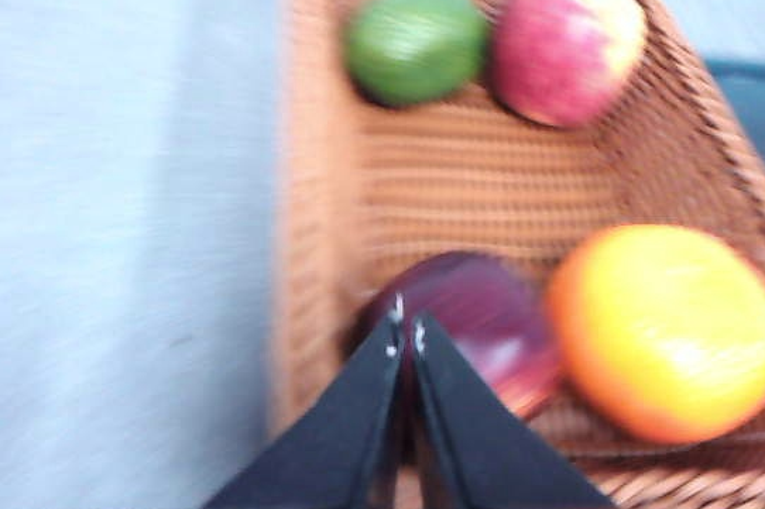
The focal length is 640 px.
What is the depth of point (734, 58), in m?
0.433
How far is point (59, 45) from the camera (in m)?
0.346
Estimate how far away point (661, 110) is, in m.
0.317
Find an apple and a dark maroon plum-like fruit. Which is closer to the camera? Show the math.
Apple: pixel (569, 38), depth: about 29.6 cm
Dark maroon plum-like fruit: pixel (472, 292), depth: about 19.7 cm
Comparison: 19.7 < 29.6
Closer to the camera: dark maroon plum-like fruit
